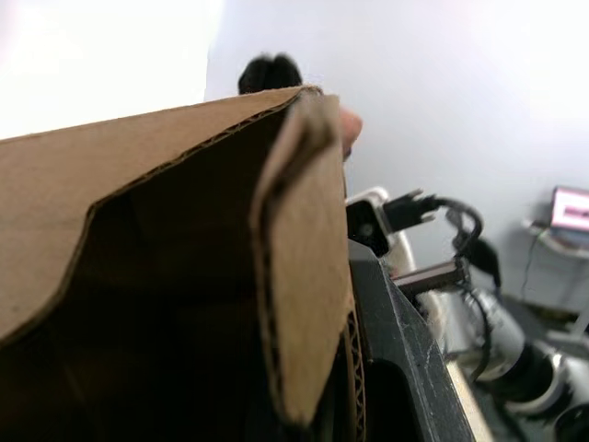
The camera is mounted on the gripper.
At what distance from the camera does the point at [383, 219] appear in cm? Answer in a sentence.
The camera depth at the point at [383, 219] is 24.3 cm.
At what distance from the camera does the point at [353, 351] appear in cm? Answer in a sentence.
The camera depth at the point at [353, 351] is 6.2 cm.
At what distance from the camera does the point at [388, 299] appear in cm? Answer in a sentence.
The camera depth at the point at [388, 299] is 6.8 cm.
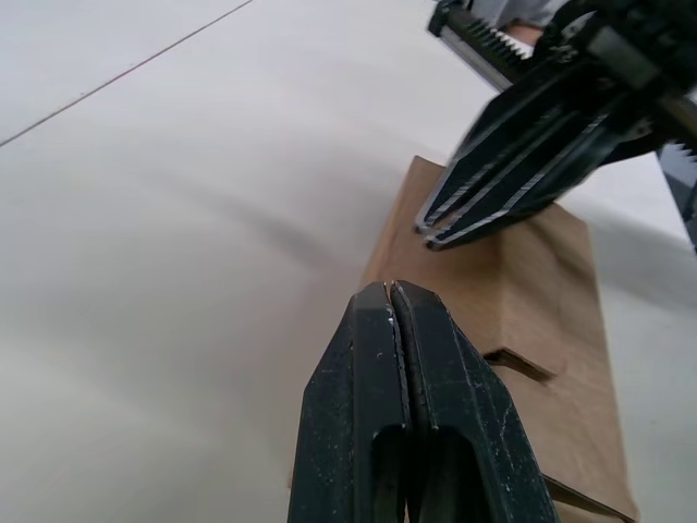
At what distance from the camera does the point at [174, 37] appear in cm? Answer in a sentence.
The camera depth at the point at [174, 37] is 28.0 cm.
At what distance from the camera does the point at [404, 328] appear in cm? Answer in a sentence.
The camera depth at the point at [404, 328] is 7.3 cm.
At what distance from the camera does the point at [512, 300] appear in cm? Answer in a sentence.
The camera depth at the point at [512, 300] is 10.9 cm.
